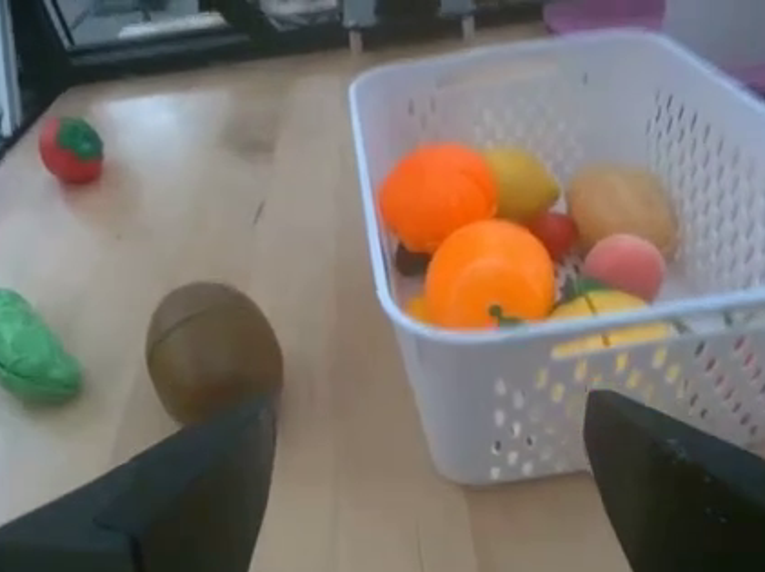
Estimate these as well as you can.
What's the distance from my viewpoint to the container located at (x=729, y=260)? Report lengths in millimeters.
253 mm
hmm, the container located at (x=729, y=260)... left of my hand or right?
right
